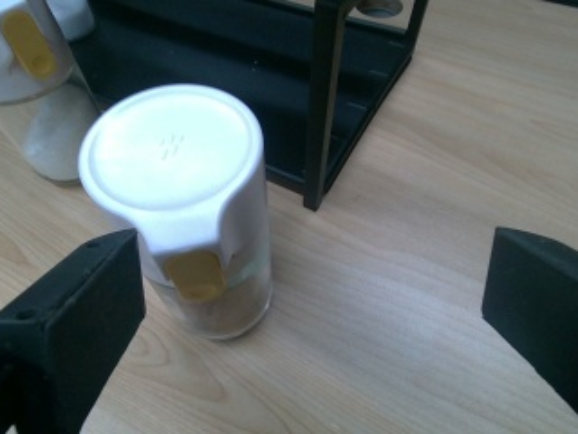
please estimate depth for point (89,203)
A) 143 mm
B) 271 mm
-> B) 271 mm
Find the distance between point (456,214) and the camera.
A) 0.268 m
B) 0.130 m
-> A) 0.268 m
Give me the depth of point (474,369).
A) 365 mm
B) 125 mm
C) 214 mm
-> C) 214 mm
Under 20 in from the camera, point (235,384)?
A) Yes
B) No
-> A) Yes
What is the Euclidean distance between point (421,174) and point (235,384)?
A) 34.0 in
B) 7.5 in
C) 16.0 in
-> B) 7.5 in
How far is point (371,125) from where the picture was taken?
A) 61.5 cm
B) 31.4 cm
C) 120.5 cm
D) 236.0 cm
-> B) 31.4 cm
